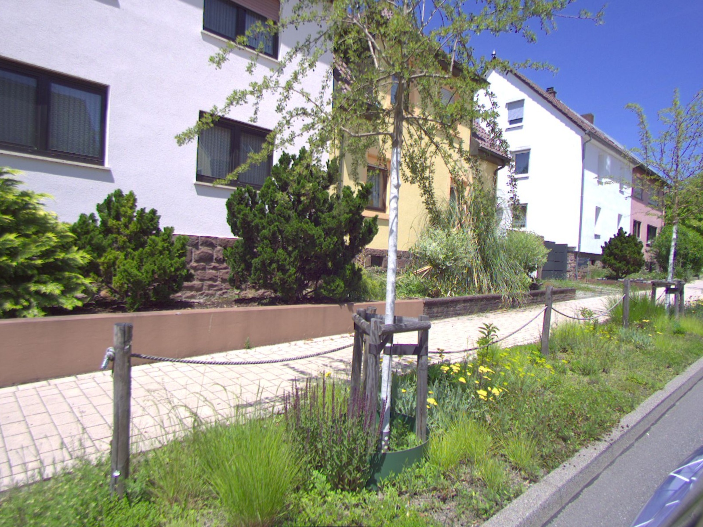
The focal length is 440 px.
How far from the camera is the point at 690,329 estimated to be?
8.15 metres

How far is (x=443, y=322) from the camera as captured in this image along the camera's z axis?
8.32 m

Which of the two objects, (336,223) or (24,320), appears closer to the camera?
(24,320)

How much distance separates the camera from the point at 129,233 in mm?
5623

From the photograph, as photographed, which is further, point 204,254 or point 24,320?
point 204,254

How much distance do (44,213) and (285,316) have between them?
11.0ft

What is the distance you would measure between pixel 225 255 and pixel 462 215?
7.13 metres

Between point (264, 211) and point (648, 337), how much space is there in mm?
6096

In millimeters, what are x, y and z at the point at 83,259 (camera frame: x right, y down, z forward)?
(-3201, -42, 5078)

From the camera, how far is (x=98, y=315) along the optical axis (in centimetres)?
449

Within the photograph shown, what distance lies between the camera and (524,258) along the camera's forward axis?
12.8m

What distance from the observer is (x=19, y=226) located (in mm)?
4646

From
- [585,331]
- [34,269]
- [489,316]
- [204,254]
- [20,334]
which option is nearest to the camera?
[20,334]

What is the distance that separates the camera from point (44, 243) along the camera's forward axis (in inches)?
182

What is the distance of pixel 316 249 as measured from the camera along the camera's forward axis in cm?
650

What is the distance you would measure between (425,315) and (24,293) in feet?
20.6

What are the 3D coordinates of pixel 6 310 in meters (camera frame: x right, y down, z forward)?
(-3.60, 0.47, 4.41)

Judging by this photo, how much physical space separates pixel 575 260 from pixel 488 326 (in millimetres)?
15789

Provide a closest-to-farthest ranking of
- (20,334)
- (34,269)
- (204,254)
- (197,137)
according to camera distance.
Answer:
(197,137) < (20,334) < (34,269) < (204,254)

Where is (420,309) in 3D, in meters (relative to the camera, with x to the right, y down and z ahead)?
(1.30, 0.84, 8.31)

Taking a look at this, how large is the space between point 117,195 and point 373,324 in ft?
15.6

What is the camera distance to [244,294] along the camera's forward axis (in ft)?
29.3

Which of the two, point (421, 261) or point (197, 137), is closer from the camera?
point (197, 137)
